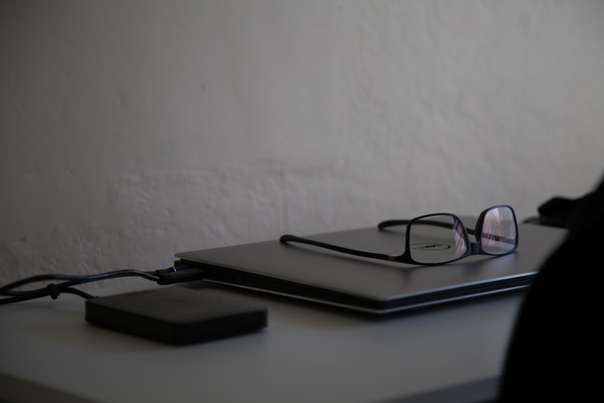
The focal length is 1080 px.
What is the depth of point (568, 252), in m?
0.603
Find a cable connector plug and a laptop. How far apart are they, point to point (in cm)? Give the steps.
Cable connector plug: pixel (181, 276), depth: about 94.4 cm
Laptop: pixel (374, 274), depth: about 86.2 cm
Offset in the image plane: about 16.4 cm
Depth offset = 94.4 - 86.2 = 8.2 cm
Total distance = sqrt(offset in the image plane^2 + depth offset^2) = sqrt(16.4^2 + 8.2^2) = 18.3 cm
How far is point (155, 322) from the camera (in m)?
0.766
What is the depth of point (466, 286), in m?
0.842
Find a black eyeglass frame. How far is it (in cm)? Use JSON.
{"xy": [406, 255], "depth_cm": 89.4}
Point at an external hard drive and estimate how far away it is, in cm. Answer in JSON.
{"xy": [176, 313], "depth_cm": 77.4}
